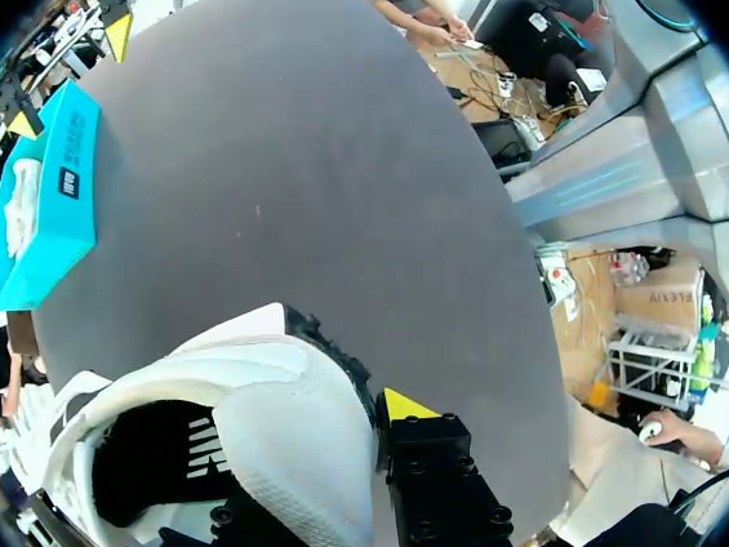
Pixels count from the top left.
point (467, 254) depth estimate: 36 centimetres
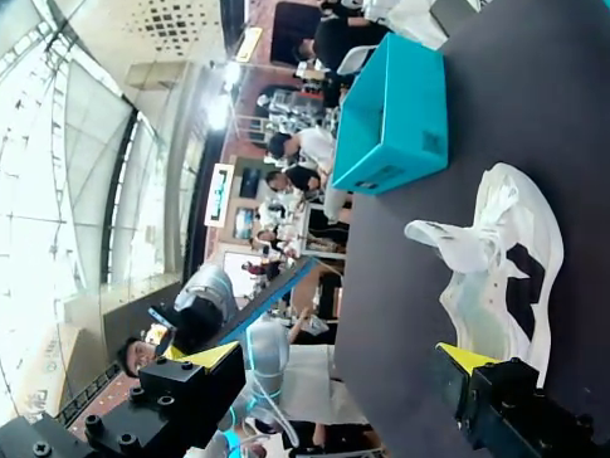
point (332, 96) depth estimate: 444 centimetres
